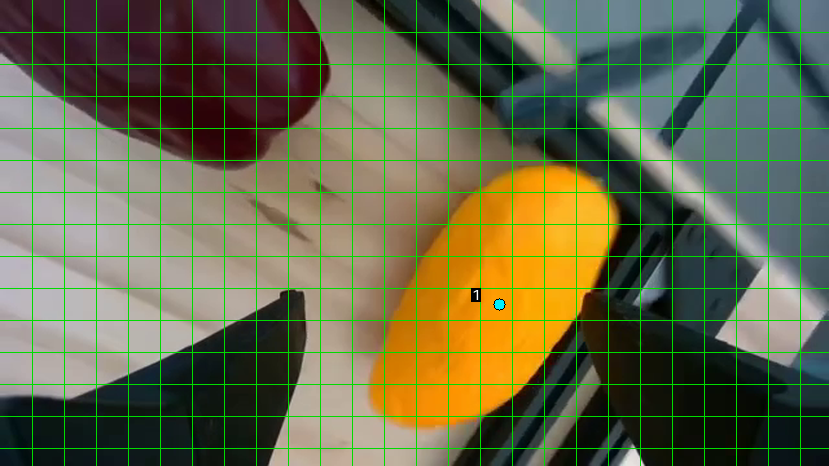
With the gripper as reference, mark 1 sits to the right.
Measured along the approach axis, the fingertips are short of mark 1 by 1.2 inches.
